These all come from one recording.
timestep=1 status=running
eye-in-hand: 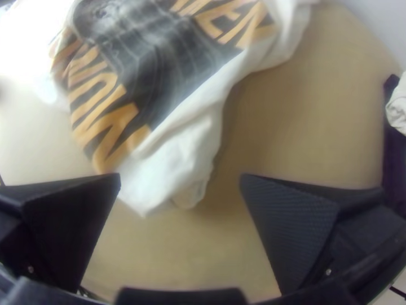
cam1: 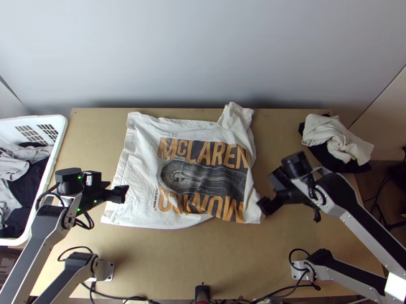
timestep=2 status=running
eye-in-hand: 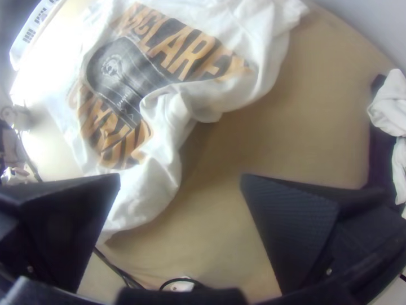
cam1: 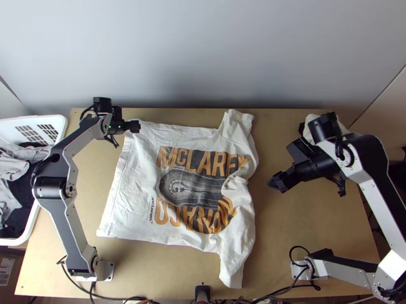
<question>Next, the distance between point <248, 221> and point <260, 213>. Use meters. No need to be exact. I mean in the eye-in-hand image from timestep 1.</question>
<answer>approximately 0.15 metres</answer>
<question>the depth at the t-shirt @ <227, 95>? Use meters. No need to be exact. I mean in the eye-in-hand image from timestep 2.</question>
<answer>approximately 0.28 metres</answer>
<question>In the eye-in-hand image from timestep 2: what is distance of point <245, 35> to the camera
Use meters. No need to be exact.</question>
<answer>approximately 0.30 metres</answer>
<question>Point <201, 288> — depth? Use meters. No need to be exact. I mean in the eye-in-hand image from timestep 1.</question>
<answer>approximately 0.23 metres</answer>
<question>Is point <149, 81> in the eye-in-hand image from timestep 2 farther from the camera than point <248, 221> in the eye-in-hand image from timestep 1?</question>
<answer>yes</answer>
